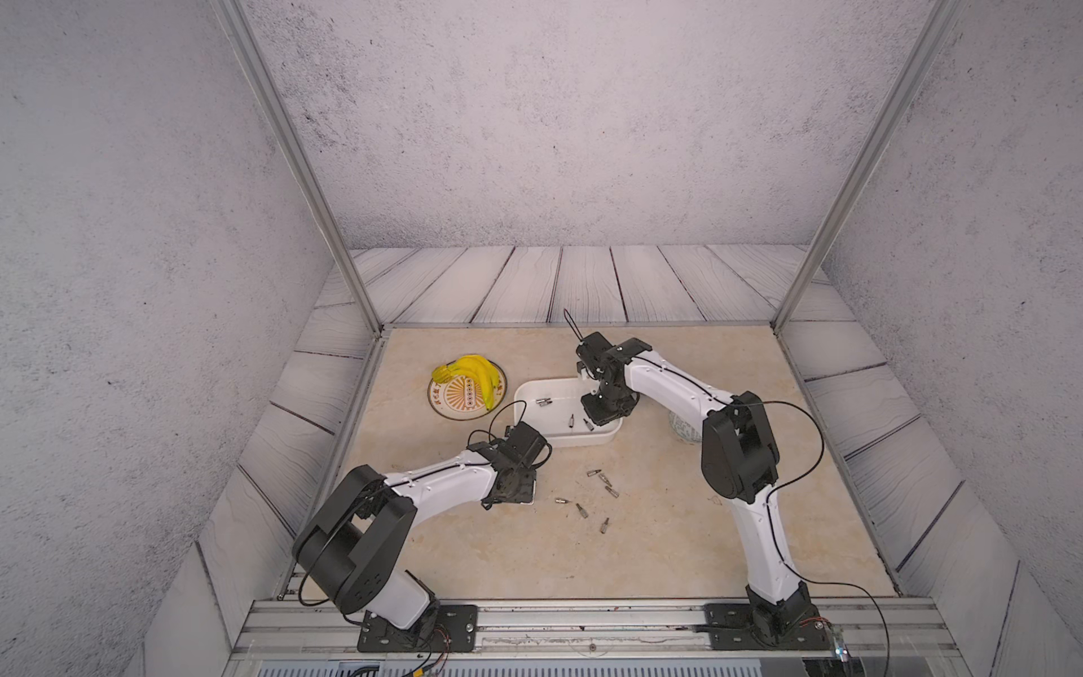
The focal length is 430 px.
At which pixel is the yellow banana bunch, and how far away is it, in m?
(487, 376), 1.033 m
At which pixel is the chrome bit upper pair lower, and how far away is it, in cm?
(613, 492), 90.3 cm
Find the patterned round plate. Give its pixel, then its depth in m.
(460, 398), 1.064 m
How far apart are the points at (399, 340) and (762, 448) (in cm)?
98.6
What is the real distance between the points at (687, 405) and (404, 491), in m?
0.393
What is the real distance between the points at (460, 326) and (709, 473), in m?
0.860
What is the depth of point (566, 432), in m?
1.005
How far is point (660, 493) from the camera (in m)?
0.911
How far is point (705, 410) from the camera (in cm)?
58.2
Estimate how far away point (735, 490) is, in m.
0.569
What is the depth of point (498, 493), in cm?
66.6
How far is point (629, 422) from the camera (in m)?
1.023
